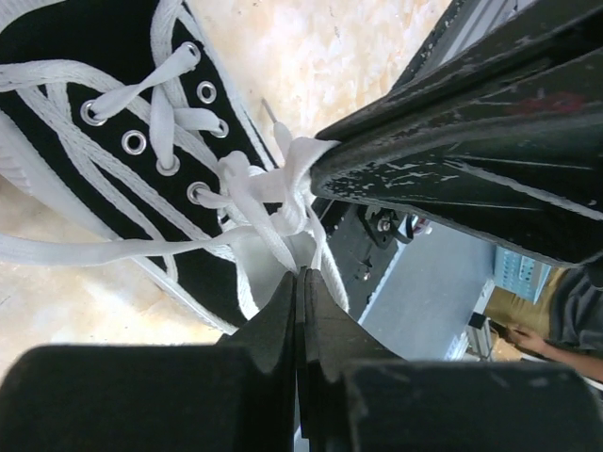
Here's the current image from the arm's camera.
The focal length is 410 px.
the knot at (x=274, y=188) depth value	4.8 in
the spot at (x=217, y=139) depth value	6.6 in
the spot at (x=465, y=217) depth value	4.6 in
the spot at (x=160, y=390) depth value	1.2 in
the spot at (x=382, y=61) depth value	13.7 in
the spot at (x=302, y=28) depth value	10.6 in
